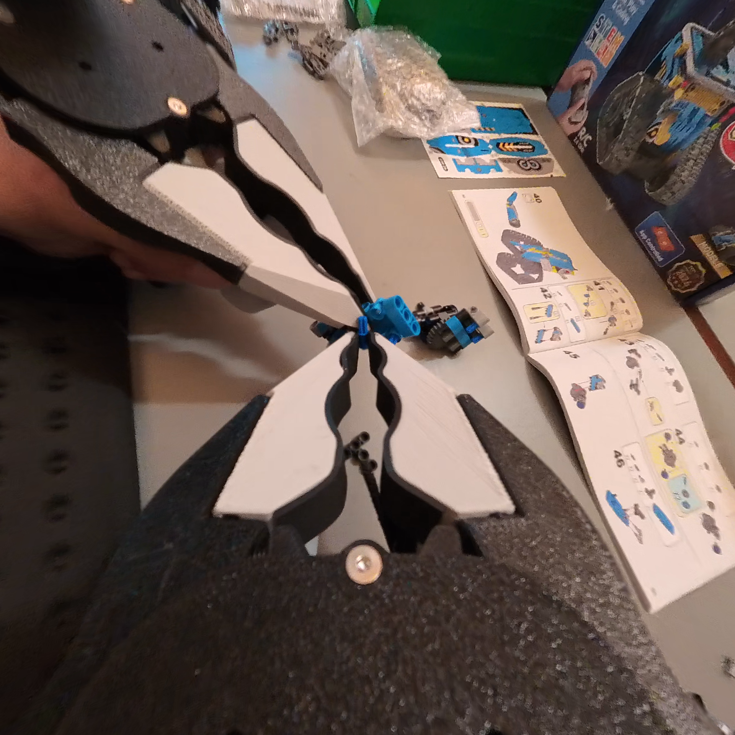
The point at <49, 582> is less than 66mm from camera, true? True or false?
False.

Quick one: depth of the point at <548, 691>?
Approximately 3.9cm.

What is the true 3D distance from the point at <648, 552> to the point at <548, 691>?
Roughly 25.6cm.

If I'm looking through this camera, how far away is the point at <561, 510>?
Roughly 6.4cm.

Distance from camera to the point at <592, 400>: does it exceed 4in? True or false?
True.

